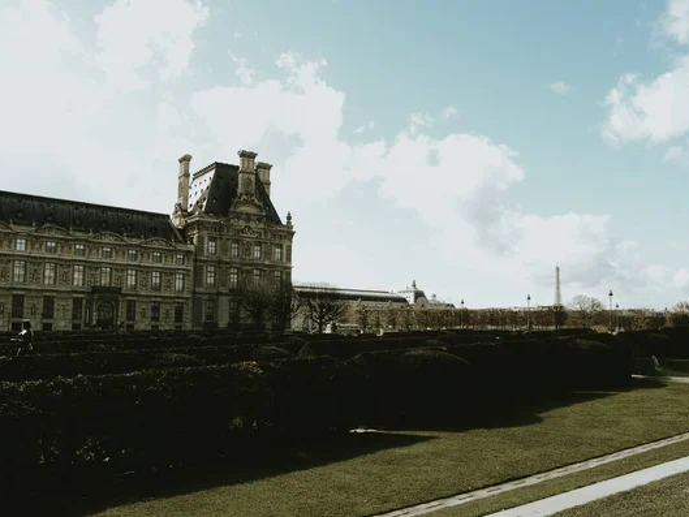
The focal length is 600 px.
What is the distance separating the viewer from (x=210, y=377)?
13.6 metres

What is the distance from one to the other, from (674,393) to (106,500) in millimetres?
23422

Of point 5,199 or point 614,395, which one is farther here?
point 5,199

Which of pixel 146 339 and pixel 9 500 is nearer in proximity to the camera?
pixel 9 500

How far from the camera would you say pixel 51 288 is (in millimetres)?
65237

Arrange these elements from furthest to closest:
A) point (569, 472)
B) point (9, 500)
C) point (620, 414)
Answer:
point (620, 414) > point (569, 472) > point (9, 500)

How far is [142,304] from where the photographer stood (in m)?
71.0

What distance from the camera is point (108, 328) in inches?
2631

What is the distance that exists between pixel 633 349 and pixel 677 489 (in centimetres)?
2758

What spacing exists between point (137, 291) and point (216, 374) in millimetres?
60765

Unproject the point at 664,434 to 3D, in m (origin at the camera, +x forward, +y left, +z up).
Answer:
(17.26, -9.28, -5.09)

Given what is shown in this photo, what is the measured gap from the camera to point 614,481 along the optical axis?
12.0 m

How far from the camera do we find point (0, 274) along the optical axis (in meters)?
62.3

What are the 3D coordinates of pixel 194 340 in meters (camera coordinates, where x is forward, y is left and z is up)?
(32.61, 8.16, -4.47)

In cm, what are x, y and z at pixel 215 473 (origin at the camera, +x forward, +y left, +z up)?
(1262, 272, -453)

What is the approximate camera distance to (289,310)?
72.8 metres

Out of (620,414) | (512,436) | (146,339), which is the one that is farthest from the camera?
(146,339)

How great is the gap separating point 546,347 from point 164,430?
18.4 meters

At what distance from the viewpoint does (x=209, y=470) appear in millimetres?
12773

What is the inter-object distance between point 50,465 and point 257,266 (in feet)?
227

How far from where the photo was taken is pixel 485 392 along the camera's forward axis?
2138 centimetres

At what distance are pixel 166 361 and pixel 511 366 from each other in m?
12.9

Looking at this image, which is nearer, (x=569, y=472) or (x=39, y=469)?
(x=39, y=469)
